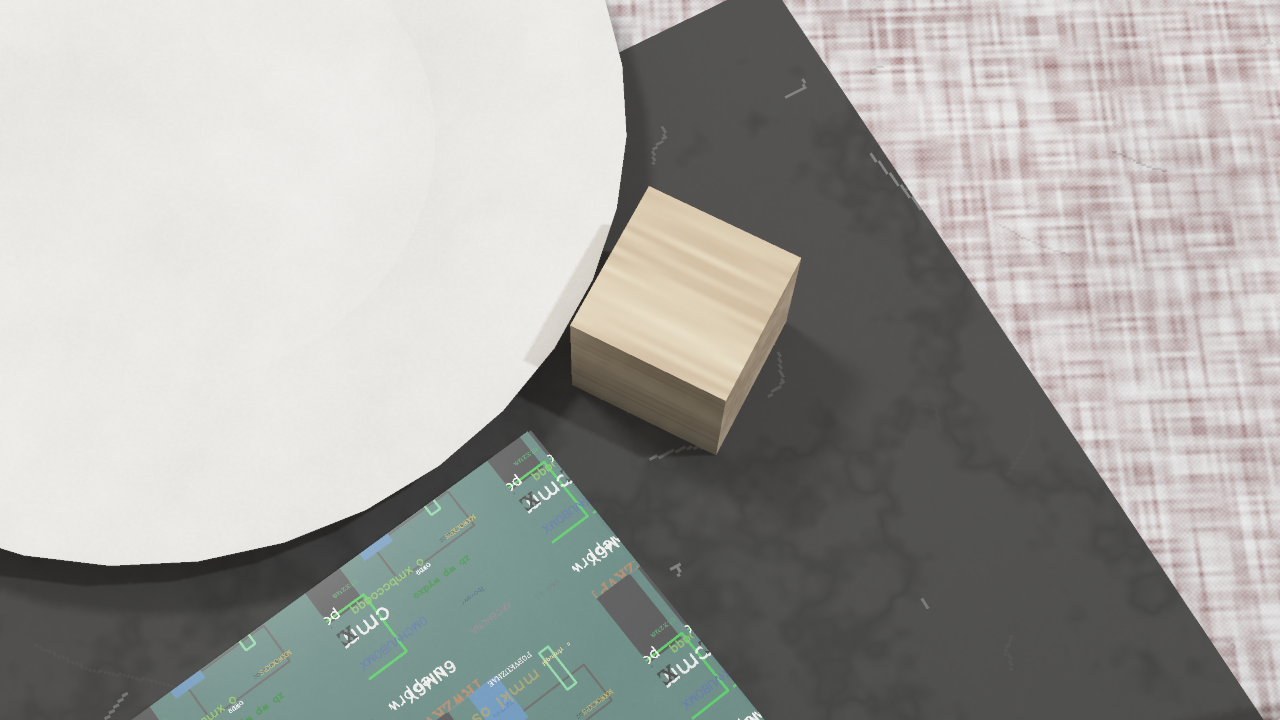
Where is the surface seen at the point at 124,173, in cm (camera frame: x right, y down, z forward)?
(-13.9, -5.0, 54.5)

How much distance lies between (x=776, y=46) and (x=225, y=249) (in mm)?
162

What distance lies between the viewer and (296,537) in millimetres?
497

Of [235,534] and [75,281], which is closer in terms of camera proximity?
[235,534]

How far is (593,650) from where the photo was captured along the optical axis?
1.591 feet

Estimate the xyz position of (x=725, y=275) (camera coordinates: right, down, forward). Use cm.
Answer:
(2.1, -2.1, 49.7)

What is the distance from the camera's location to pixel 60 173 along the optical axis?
54.5 cm

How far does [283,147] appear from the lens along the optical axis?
549mm

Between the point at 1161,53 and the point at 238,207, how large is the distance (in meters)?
0.260

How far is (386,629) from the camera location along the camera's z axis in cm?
48.6

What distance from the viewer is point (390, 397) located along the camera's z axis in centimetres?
51.5

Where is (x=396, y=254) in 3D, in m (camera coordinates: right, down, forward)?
(-0.065, -0.028, 0.539)

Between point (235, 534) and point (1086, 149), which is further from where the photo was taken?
point (1086, 149)

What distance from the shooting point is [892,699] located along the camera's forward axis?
50.3 cm

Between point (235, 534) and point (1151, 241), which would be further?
point (1151, 241)

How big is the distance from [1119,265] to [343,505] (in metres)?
0.217

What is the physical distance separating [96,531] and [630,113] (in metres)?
0.182

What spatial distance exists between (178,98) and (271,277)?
60 mm

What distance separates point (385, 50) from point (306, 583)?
0.151 meters

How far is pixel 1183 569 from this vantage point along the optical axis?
0.517 m

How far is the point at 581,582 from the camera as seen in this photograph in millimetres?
491
